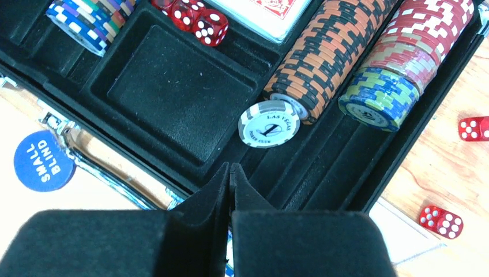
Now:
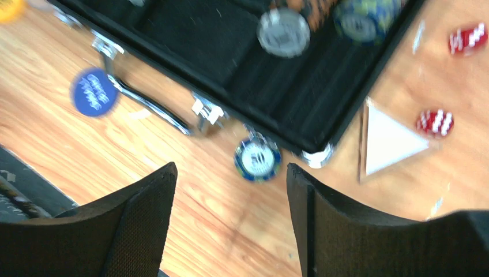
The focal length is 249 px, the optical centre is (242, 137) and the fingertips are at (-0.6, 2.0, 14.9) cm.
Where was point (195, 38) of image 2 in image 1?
[168, 101]
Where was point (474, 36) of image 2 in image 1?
out of view
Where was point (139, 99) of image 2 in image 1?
[103, 176]
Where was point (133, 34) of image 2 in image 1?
[89, 112]
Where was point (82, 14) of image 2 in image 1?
[24, 76]
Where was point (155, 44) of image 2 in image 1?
[118, 118]
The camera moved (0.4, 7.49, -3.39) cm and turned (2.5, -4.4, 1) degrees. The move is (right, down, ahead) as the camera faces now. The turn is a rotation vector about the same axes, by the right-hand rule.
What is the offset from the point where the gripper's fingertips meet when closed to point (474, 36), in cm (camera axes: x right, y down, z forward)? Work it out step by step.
Match in image 1: out of view, so can't triangulate
Estimated depth ≈ 18.9 cm
Right of the camera ≈ 17.8 cm
Down from the camera ≈ -7.7 cm
Offset = (right, down, depth) - fingertips = (17.8, -7.7, 18.9) - (-0.6, 2.0, 14.9) = (18.4, -9.7, 4.0) cm
Between the fingers? no
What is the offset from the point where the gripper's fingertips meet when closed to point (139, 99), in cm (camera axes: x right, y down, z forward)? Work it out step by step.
Match in image 1: (103, 176)
Lens distortion: small
Corrected for the turn = (103, 176) rotated by (-2.5, 4.4, -1) degrees = (127, 188)
Disparity in y = 188 - 99 = 89 px
Pixels from centre = 188 - 137 = 51 px
Depth = (focal length · move down - pixels from centre · move ahead) / disparity = (249 · 7.49 - 51 · (-3.39)) / 89 = (1865.01 - (-172.89)) / 89 = 2037.9 / 89 = 22.9 cm
Right of the camera = (x - centre x) · depth / focal length = (139 - 242) · 22.9 / 249 = -9.5 cm
Down from the camera = (y - centre y) · depth / focal length = (99 - 137) · 22.9 / 249 = -3.5 cm
Offset = (right, down, depth) - fingertips = (-9.5, -3.5, 22.9) - (-0.6, 2.0, 14.9) = (-8.9, -5.5, 8.0) cm
Between the fingers? no
